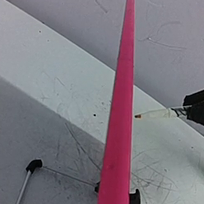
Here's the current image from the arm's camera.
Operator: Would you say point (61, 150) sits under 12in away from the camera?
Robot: no
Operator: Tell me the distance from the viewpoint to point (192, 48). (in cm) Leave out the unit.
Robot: 65.6
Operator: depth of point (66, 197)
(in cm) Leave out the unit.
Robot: 35.7
